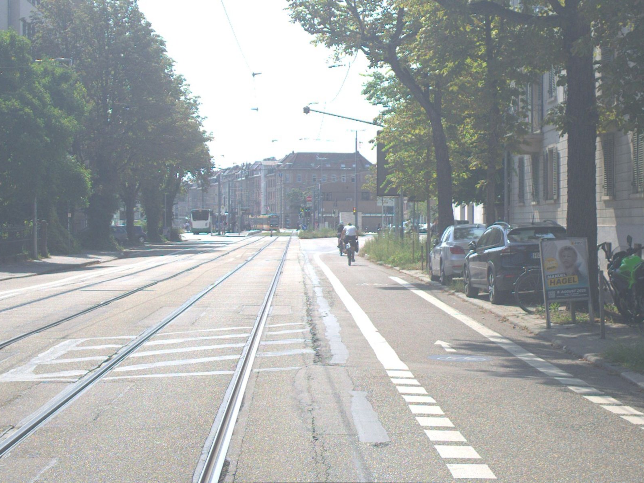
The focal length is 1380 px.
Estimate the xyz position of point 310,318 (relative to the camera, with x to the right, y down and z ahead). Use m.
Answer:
(-0.18, 1.20, 21.75)

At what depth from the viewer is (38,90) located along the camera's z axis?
53.8 meters

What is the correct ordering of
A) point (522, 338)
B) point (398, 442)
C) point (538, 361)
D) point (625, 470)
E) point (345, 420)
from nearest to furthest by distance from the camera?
1. point (625, 470)
2. point (398, 442)
3. point (345, 420)
4. point (538, 361)
5. point (522, 338)

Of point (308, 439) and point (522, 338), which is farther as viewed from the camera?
point (522, 338)

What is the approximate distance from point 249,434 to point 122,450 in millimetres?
1142

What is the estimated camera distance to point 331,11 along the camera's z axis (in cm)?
3818

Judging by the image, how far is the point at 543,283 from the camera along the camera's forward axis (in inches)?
877

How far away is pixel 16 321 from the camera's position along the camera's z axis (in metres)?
20.9

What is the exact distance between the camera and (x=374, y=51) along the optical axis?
39.2 metres

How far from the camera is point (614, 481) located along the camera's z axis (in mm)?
8337

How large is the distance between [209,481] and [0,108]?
46.2 metres

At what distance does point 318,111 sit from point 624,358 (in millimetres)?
43076

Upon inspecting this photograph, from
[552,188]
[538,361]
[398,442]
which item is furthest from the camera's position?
[552,188]

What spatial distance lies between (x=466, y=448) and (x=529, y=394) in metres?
3.53

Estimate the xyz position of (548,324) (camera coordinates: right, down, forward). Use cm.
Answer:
(341, 124, 2081)

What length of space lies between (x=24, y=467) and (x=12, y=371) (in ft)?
17.9

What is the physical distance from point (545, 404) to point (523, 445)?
2485mm

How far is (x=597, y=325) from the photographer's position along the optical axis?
20.1m

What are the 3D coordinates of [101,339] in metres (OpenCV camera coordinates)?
(-2.86, 1.26, 17.88)

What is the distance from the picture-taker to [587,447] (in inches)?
382

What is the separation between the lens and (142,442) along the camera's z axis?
981cm

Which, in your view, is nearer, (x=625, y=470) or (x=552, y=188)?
(x=625, y=470)

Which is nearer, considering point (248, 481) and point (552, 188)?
point (248, 481)
